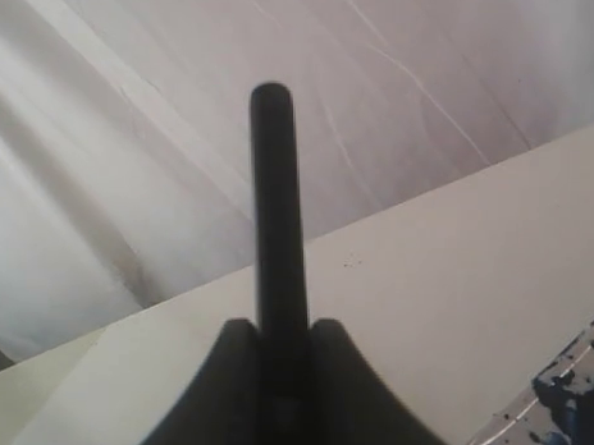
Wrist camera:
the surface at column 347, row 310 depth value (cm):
55.8
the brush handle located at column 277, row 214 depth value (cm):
11.3
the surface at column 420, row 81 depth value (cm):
63.6
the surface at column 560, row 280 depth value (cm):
39.8
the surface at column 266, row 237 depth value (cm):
11.2
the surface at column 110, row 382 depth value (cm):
86.3
